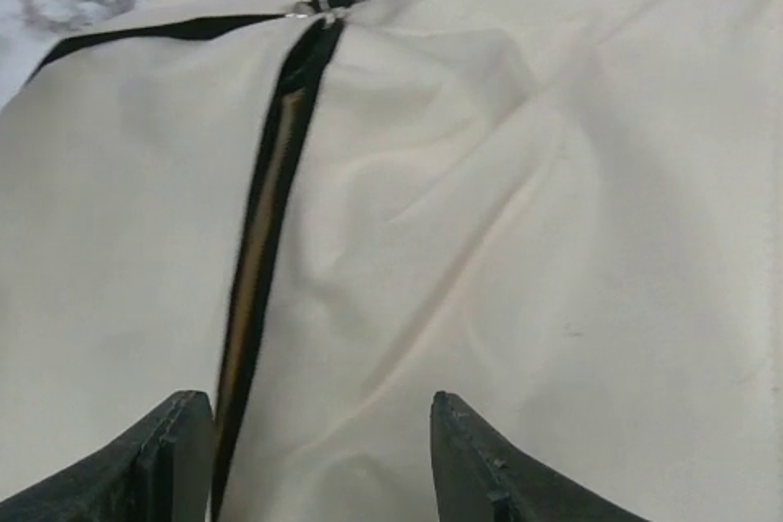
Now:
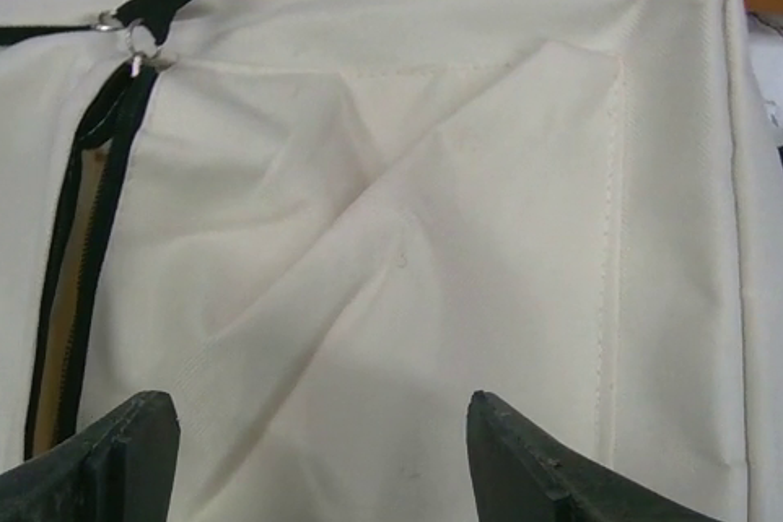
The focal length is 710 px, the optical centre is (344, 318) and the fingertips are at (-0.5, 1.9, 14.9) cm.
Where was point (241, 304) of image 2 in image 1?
[413, 201]
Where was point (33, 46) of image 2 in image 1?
[239, 33]
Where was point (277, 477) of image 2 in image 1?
[450, 345]
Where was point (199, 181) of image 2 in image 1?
[375, 116]
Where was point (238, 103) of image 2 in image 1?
[411, 52]
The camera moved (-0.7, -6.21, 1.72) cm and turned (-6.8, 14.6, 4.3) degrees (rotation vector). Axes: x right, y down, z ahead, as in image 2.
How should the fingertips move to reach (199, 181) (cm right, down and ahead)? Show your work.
In image 1: (375, 116)
Lens distortion: small
Without the rotation = (375, 116) rotated by (6.8, -14.6, -4.3) degrees = (169, 20)
Disparity in y = 20 - 181 = -161 px
Pixels from centre = 20 - 318 = -298 px
Depth = (focal length * move down - pixels from centre * move ahead) / disparity = (710 * (-6.21) - (-298) * 1.72) / (-161) = (-4409.1 - (-512.56)) / (-161) = -3896.54 / (-161) = 24.2 cm
Right of the camera = (x - centre x) * depth / focal length = (199 - 344) * 24.2 / 710 = -4.9 cm
Down from the camera = (y - centre y) * depth / focal length = (181 - 318) * 24.2 / 710 = -4.7 cm
From the fingertips = (right, down, depth) - fingertips = (-4.9, -4.7, 24.2) - (-0.5, 1.9, 14.9) = (-4.4, -6.6, 9.3) cm
Between the fingers? no
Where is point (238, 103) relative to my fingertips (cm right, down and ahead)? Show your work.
In image 1: (411, 52)
Lens distortion: small
Without the rotation = (411, 52) rotated by (6.8, -14.6, -4.3) degrees = (202, -51)
Disparity in y = -51 - 103 = -154 px
Pixels from centre = -51 - 318 = -369 px
Depth = (focal length * move down - pixels from centre * move ahead) / disparity = (710 * (-6.21) - (-369) * 1.72) / (-154) = (-4409.1 - (-634.68)) / (-154) = -3774.42 / (-154) = 24.5 cm
Right of the camera = (x - centre x) * depth / focal length = (238 - 344) * 24.5 / 710 = -3.7 cm
Down from the camera = (y - centre y) * depth / focal length = (103 - 318) * 24.5 / 710 = -7.4 cm
From the fingertips = (right, down, depth) - fingertips = (-3.7, -7.4, 24.5) - (-0.5, 1.9, 14.9) = (-3.2, -9.3, 9.6) cm
Between the fingers? no
